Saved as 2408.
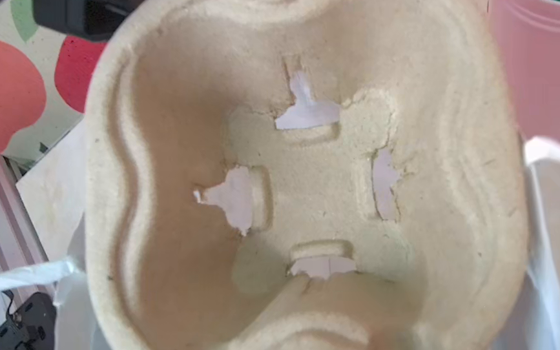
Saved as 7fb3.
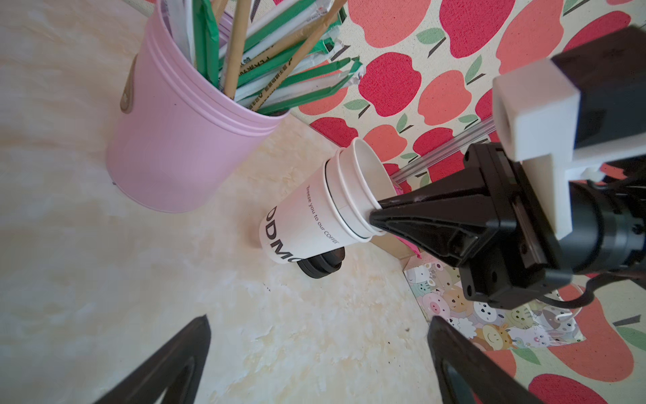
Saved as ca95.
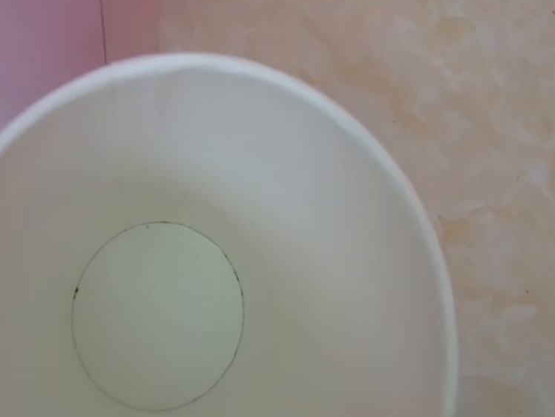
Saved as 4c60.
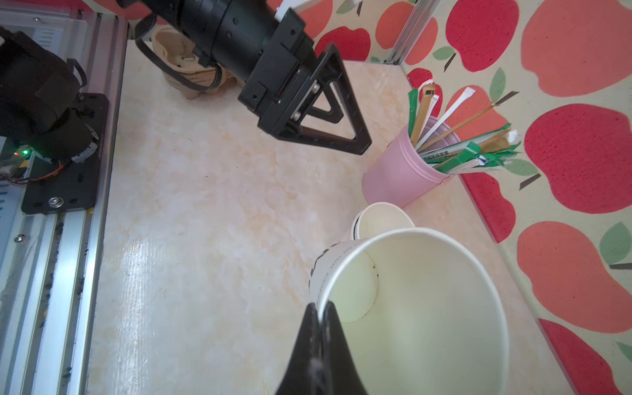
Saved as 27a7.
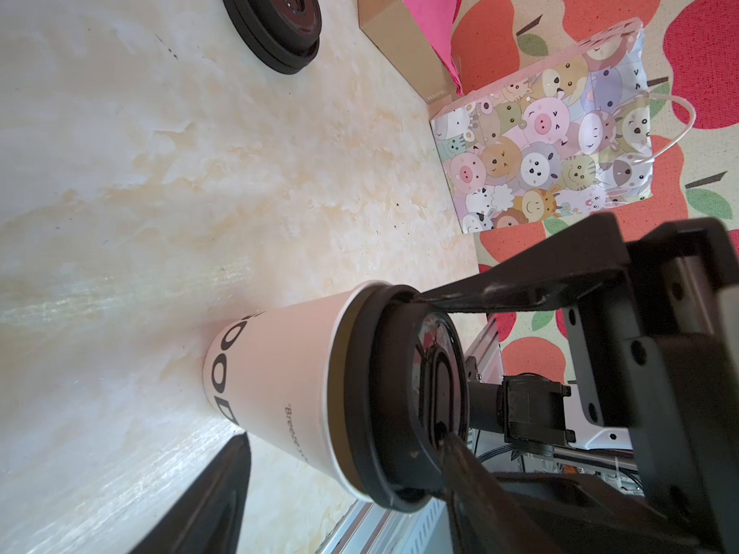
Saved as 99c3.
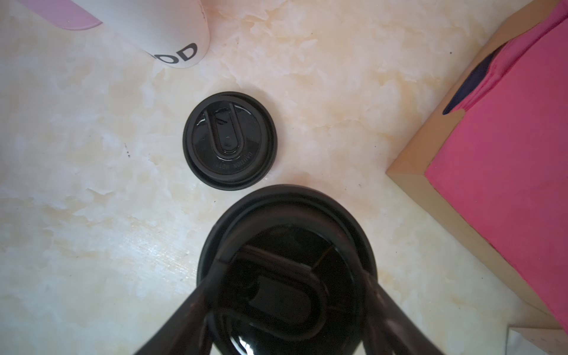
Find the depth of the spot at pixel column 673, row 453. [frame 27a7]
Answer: 4.1 inches
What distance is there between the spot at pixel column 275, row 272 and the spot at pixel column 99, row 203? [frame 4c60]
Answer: 10.7 inches
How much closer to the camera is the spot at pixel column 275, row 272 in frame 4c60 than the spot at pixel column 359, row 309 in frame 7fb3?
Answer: 2.3 inches
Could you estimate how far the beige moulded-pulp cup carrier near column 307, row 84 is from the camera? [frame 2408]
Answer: 5.2 inches
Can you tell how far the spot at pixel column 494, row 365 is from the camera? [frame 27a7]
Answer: 27.8 inches
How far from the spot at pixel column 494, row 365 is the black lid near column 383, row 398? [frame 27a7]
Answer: 26.2 inches
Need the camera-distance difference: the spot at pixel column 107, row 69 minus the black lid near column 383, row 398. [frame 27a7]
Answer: 1.5 inches
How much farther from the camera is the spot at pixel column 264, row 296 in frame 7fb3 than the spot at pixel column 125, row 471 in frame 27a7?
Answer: 5.3 inches
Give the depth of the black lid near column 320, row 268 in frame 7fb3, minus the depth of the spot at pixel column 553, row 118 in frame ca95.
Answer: 2.8 inches
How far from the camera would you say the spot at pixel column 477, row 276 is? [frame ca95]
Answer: 9.6 inches
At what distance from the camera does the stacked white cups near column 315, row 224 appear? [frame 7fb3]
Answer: 8.3 inches
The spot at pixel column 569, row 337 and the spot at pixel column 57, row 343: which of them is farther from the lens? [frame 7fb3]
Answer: the spot at pixel column 569, row 337
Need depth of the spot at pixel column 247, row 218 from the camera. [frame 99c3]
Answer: 3.5 inches
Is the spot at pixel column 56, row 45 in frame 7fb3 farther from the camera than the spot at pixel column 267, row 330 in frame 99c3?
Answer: yes
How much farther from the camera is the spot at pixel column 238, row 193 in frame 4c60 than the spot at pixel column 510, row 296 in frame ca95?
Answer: 5.4 inches
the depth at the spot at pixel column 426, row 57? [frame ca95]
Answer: 9.9 inches
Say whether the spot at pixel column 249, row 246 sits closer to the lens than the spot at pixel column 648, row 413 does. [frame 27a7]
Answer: no
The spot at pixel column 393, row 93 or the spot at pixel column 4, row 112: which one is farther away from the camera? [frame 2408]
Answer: the spot at pixel column 4, row 112
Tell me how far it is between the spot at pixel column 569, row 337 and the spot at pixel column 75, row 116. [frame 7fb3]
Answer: 31.6 inches
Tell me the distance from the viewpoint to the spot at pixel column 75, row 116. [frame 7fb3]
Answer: 8.4 inches
